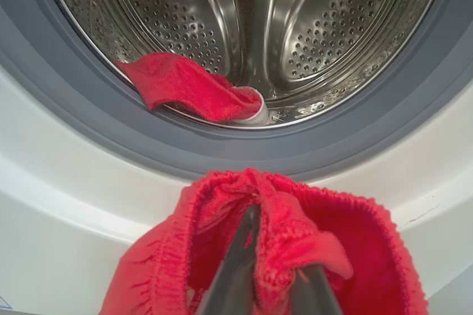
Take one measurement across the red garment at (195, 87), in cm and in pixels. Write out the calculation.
True size ≈ 13.0 cm
Endpoints: (126, 74), (262, 101)
Size in pixels = sqrt((262 - 126)^2 + (101 - 74)^2) = 139 px
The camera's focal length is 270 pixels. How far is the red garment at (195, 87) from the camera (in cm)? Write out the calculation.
Depth = focal length * true size / size in pixels = 270 * 13.0 / 139 = 25.3 cm
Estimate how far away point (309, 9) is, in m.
0.45
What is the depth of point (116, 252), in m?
0.26
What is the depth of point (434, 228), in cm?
24.9
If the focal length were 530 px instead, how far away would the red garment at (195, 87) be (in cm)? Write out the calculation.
Depth = focal length * true size / size in pixels = 530 * 13.0 / 139 = 49.6 cm
